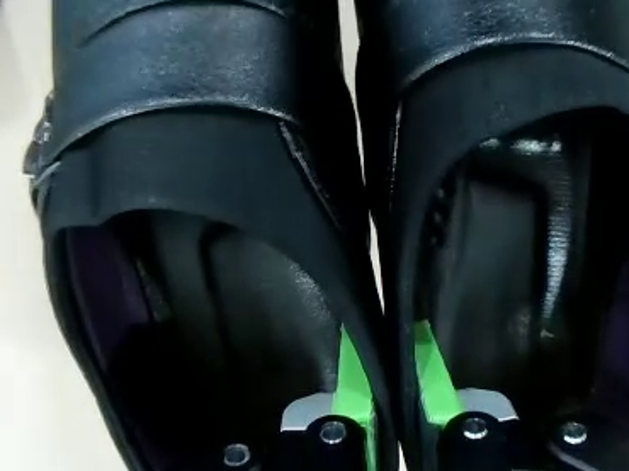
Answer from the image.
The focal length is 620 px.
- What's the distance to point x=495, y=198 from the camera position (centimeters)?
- Looks like 13.8 centimeters.
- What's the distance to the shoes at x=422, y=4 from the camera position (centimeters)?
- I'd say 11.4 centimeters.
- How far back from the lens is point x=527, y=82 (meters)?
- Depth: 0.102 meters.
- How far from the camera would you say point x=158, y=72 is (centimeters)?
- Point x=158, y=72 sits about 10.9 centimeters away.
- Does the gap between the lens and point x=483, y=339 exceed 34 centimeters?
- no
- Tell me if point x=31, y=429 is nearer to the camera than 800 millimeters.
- yes
